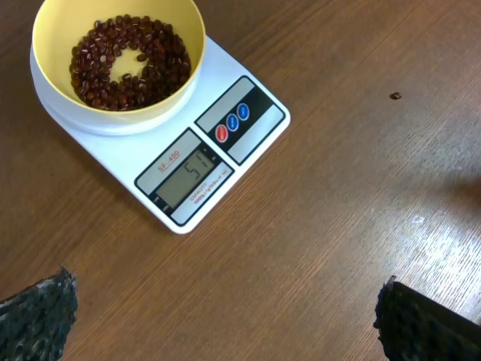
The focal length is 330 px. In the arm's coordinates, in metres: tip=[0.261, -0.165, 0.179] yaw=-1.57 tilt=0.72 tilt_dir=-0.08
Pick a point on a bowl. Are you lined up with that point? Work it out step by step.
Bowl: at (67, 16)
Where the gripper would land if it went straight down: (214, 277)
Gap right in the picture ~ -0.121 m
Gap up in the picture ~ 0.197 m
Picture right, in the arm's axes = (cos(yaw), sin(yaw)) = (cos(-1.57), sin(-1.57)) = (0.001, -1.000)
Picture up, in the arm's axes = (-sin(yaw), cos(yaw)) = (1.000, 0.001)
Move = gap right * picture right + gap up * picture up = -0.121 * (0.001, -1.000) + 0.197 * (1.000, 0.001) = (0.197, 0.121) m
Target = tip + move = (0.261, -0.165) + (0.197, 0.121) = (0.458, -0.044) m
Distance to move = sqrt(0.197**2 + 0.121**2) = 0.231 m
Lined up (within 0.02 m)? 0.231 >= 0.02, so no
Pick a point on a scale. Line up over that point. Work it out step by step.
Scale: at (178, 163)
Where the gripper would land if it went straight down: (214, 277)
Gap right in the picture ~ -0.033 m
Gap up in the picture ~ 0.093 m
Picture right, in the arm's axes = (cos(yaw), sin(yaw)) = (cos(-1.57), sin(-1.57)) = (0.001, -1.000)
Picture up, in the arm's axes = (-sin(yaw), cos(yaw)) = (1.000, 0.001)
Move = gap right * picture right + gap up * picture up = -0.033 * (0.001, -1.000) + 0.093 * (1.000, 0.001) = (0.093, 0.033) m
Target = tip + move = (0.261, -0.165) + (0.093, 0.033) = (0.354, -0.132) m
Distance to move = sqrt(0.093**2 + 0.033**2) = 0.099 m
Lined up before moving (within 0.02 m)? 0.099 >= 0.02, so no
